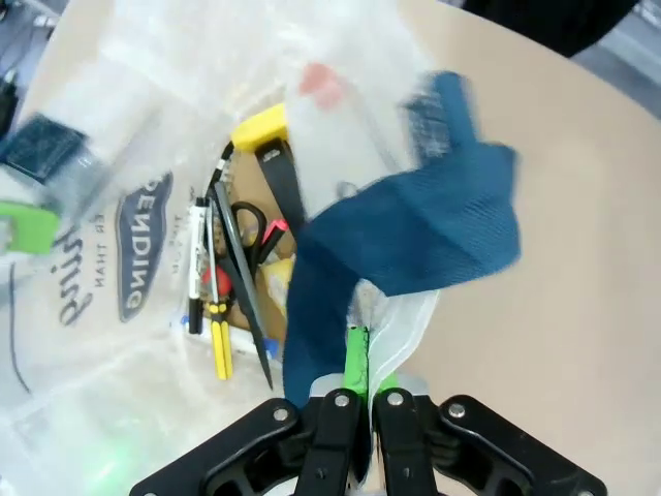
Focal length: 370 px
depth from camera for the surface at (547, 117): 0.357 m
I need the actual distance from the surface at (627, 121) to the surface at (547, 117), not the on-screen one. 0.126 m
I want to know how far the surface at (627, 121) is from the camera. 0.345 m
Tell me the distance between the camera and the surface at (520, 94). 0.359 m
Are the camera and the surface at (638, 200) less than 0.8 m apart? yes
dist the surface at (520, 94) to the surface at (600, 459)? 0.471 m
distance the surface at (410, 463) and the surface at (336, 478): 0.017 m
